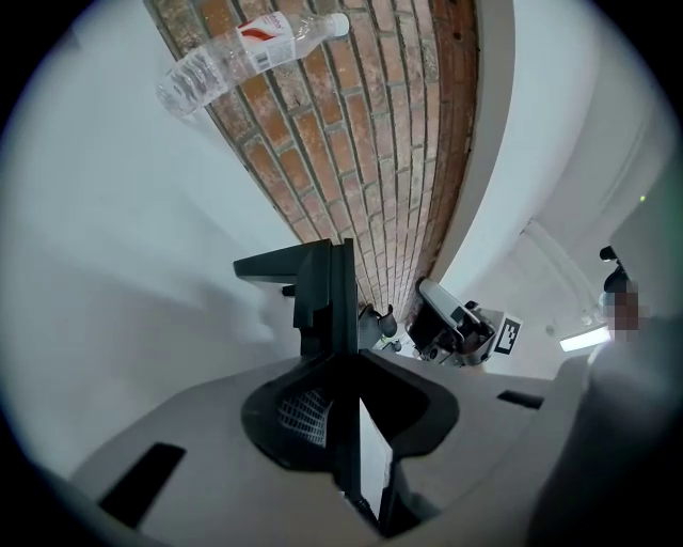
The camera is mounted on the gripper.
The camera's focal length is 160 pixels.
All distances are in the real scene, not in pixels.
Measured point to point, the point at x=428, y=275 and the point at x=318, y=200 are 114.5 cm apart.
Measured from the camera, the point at x=403, y=218 is 61.5 cm away.
Measured from the camera, the point at x=446, y=322 is 18.5 cm away.
In this image, the depth of the point at x=339, y=284 is roughly 10.9 cm.
